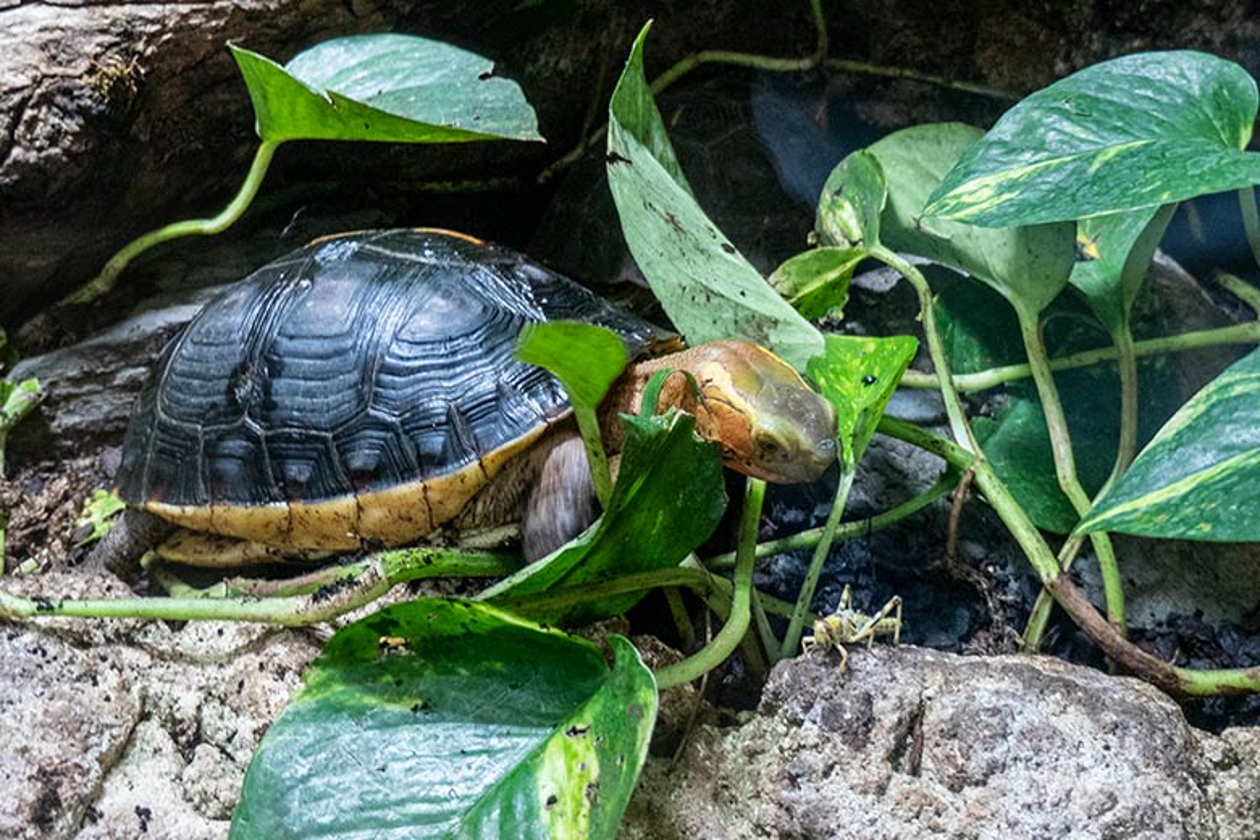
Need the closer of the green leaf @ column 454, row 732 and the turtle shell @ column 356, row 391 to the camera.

The green leaf, it seems.

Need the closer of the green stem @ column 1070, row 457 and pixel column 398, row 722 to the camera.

Pixel column 398, row 722, it seems.

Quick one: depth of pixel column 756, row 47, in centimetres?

About 58.5 cm from the camera.

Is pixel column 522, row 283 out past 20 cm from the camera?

Yes.

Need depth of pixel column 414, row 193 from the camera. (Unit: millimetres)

About 574 mm.

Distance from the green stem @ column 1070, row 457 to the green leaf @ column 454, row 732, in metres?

They're about 0.202 m apart.

